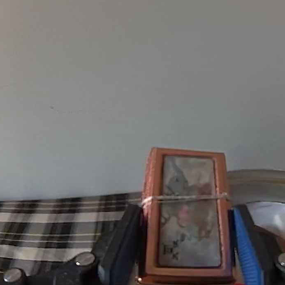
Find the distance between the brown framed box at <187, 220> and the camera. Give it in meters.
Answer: The camera is 0.103 m from the brown framed box at <187, 220>.
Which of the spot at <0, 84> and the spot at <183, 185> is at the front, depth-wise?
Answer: Should be the spot at <183, 185>.
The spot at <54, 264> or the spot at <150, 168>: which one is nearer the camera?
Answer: The spot at <150, 168>.
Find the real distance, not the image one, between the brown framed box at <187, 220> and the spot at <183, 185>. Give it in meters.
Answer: It's about 0.018 m.
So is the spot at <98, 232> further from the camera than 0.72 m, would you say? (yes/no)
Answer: no
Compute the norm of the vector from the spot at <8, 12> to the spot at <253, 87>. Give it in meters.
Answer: That's roughly 0.362 m.
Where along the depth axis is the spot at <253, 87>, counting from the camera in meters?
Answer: 0.323 m or so.
